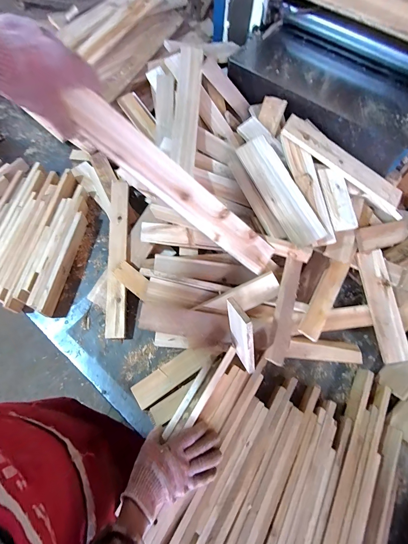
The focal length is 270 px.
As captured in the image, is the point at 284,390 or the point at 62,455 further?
the point at 284,390

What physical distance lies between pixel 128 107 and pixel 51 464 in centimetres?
90.9

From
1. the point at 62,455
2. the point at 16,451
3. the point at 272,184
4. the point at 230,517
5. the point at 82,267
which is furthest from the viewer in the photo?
the point at 82,267

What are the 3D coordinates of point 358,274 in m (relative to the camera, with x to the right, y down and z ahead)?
(0.404, 0.007, 0.694)

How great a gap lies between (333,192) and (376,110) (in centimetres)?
23.5

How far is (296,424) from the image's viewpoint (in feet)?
1.869

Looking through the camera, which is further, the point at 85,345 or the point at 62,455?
the point at 85,345

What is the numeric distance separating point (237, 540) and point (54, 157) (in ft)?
3.704

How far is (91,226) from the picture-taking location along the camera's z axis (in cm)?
80.7

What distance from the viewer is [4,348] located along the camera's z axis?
1.256 metres

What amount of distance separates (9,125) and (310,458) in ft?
4.540

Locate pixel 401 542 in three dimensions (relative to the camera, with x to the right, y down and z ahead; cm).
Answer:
(39.9, 54.6, 53.6)

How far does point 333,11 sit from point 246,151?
0.429m

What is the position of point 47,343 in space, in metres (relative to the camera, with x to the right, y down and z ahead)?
(-0.741, 0.338, 1.255)

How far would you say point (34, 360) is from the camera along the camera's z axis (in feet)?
4.048

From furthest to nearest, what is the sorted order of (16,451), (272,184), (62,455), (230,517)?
(272,184) → (230,517) → (62,455) → (16,451)

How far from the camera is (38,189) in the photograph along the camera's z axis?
2.550 ft

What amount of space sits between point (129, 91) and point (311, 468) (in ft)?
3.609

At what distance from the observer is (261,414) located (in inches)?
22.45

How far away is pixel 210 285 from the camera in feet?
2.115

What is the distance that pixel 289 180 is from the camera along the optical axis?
636 millimetres

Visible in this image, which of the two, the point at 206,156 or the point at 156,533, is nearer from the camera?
the point at 156,533

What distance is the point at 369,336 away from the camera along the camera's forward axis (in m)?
0.695
